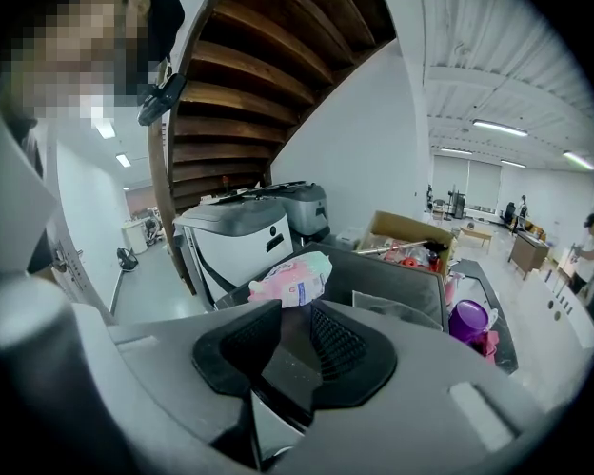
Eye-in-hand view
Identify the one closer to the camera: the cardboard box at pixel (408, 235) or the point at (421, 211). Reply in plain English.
Of the cardboard box at pixel (408, 235) and the point at (421, 211), the shallower in depth is the cardboard box at pixel (408, 235).
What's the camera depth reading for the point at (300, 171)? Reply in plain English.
The estimated depth of the point at (300, 171) from the camera is 1.58 metres.
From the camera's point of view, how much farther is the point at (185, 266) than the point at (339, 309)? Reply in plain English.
Along the optical axis, the point at (185, 266) is offset behind the point at (339, 309) by 1.26 metres.
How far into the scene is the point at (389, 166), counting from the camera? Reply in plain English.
The depth of the point at (389, 166) is 1.04 metres.
